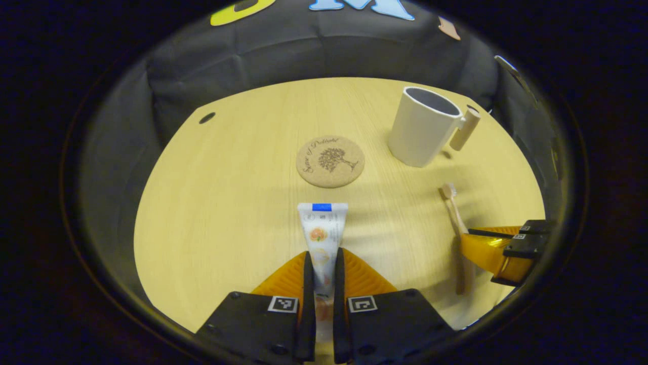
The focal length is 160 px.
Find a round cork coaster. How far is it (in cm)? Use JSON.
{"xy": [329, 156], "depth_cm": 22.9}
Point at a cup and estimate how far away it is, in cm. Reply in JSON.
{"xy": [428, 119], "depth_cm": 14.4}
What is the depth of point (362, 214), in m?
0.185
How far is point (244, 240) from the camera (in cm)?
17.1
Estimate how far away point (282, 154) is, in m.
0.239
